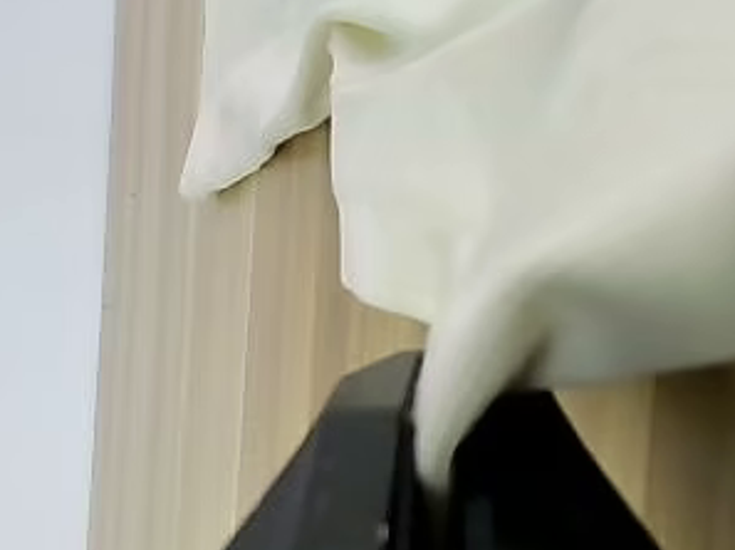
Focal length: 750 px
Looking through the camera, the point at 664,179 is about nine centimetres away.
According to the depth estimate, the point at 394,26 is sixteen centimetres from the camera.
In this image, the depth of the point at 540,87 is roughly twelve centimetres.
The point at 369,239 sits sixteen centimetres from the camera.
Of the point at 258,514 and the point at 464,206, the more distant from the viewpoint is the point at 464,206.
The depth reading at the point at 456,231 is fourteen centimetres.
